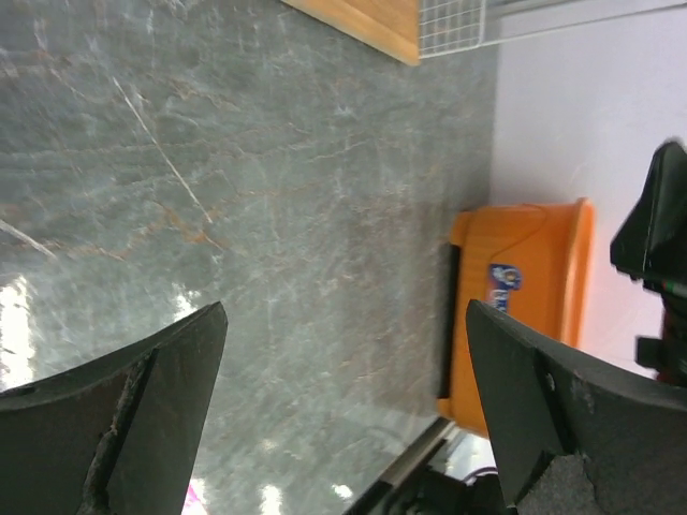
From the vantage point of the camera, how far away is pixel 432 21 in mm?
434

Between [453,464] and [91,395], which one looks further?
[453,464]

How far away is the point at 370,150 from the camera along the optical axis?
41.1cm

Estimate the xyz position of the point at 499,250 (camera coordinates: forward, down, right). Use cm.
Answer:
(56.3, -1.2, 20.1)

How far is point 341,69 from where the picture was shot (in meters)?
0.359

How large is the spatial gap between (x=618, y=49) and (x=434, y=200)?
0.434m

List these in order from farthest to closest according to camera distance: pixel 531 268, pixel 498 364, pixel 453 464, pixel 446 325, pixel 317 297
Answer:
1. pixel 453 464
2. pixel 446 325
3. pixel 531 268
4. pixel 317 297
5. pixel 498 364

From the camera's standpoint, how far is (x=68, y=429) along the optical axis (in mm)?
66

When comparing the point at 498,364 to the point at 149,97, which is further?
the point at 149,97

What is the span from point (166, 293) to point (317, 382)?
0.177 meters

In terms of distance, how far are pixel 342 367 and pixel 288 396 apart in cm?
7.8

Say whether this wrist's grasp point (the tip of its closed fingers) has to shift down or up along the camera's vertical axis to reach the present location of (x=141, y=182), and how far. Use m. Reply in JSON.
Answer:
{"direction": "up", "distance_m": 0.059}

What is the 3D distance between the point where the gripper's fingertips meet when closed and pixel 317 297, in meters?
0.215

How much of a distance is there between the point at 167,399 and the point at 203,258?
0.170m

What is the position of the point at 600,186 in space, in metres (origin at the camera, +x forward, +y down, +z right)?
(0.709, -0.124, 0.427)

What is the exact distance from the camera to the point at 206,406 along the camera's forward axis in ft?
0.423

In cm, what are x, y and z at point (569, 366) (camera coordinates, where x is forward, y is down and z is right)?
(8.7, 2.2, 4.6)

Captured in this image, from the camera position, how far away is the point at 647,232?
9.01 inches

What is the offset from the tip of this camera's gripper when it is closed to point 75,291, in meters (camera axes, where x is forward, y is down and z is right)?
(0.052, -0.003, -0.131)

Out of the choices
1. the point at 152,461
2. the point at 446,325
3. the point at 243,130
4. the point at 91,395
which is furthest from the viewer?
the point at 446,325

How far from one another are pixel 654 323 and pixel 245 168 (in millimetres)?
727

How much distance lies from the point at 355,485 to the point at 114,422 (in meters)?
0.432

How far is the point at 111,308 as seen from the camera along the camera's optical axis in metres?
0.216

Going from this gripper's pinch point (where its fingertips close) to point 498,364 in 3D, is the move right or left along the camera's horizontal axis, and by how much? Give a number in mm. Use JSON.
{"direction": "right", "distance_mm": 43}

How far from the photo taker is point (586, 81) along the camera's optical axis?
701mm

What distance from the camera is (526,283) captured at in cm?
54.1
